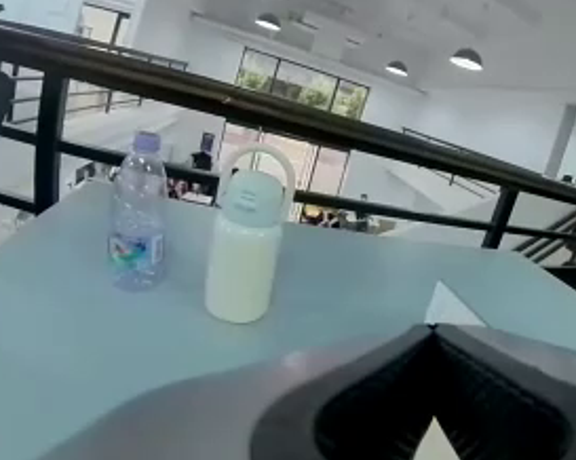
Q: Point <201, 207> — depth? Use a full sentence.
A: Point <201, 207> has a depth from the camera of 744 millimetres.
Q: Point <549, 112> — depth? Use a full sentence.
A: Point <549, 112> has a depth from the camera of 3333 millimetres.
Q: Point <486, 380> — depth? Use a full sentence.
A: Point <486, 380> has a depth from the camera of 68 millimetres.
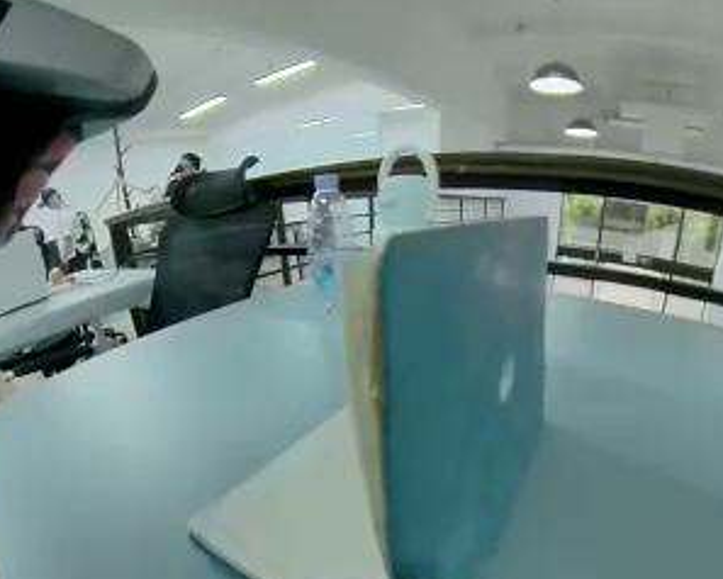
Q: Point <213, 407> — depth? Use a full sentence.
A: Point <213, 407> has a depth from the camera of 308 millimetres.
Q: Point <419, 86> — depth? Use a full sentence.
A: Point <419, 86> has a depth from the camera of 4459 millimetres.
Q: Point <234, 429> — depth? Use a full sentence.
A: Point <234, 429> has a depth from the camera of 272 millimetres.
